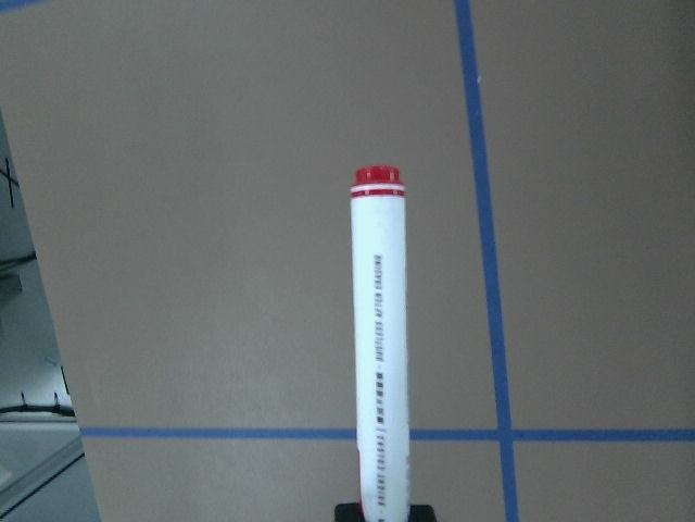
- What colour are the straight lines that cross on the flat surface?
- blue
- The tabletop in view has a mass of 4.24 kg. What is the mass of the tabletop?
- 4.24 kg
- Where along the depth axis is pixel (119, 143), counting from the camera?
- Approx. 42.0 cm.
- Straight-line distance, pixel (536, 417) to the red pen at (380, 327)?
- Approx. 31.7 cm.
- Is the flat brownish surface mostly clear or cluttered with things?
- It is mostly clear.
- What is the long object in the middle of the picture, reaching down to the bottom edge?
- a marker pen
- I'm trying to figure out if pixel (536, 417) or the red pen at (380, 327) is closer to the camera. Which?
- The red pen at (380, 327).
